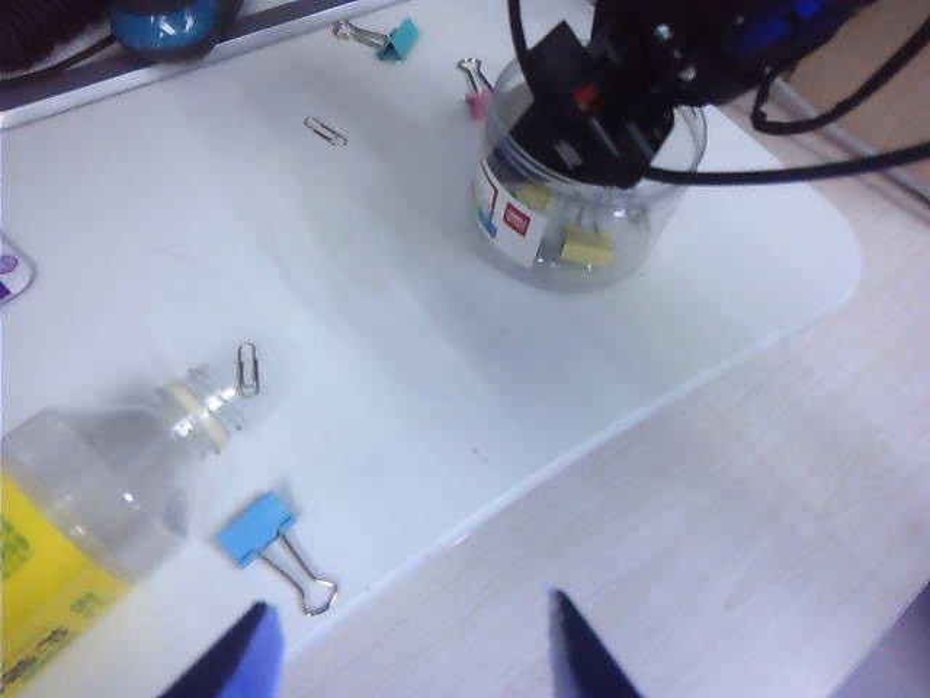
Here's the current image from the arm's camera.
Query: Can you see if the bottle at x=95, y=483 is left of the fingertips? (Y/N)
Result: Y
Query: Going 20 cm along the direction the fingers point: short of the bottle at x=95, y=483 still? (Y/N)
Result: N
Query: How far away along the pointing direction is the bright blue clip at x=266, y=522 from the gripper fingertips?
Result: approx. 4.8 in
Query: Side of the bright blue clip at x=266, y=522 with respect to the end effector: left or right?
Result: left
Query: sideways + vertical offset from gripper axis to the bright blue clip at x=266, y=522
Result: left by 2.8 in and down by 3.9 in
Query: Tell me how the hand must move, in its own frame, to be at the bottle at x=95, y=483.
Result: left by 4.4 in, down by 2.3 in and forward by 3.8 in
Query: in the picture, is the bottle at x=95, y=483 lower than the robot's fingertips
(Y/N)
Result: N
